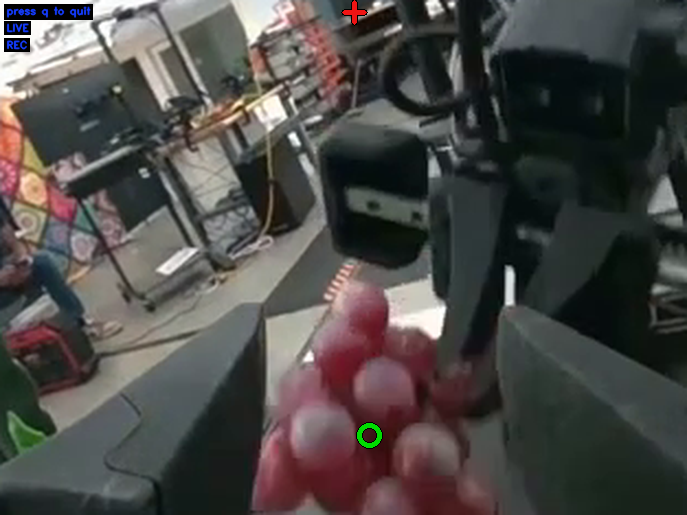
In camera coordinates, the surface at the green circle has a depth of 0.19 m.
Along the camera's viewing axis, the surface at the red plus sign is 5.12 m out.
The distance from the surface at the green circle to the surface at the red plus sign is 5.26 m.
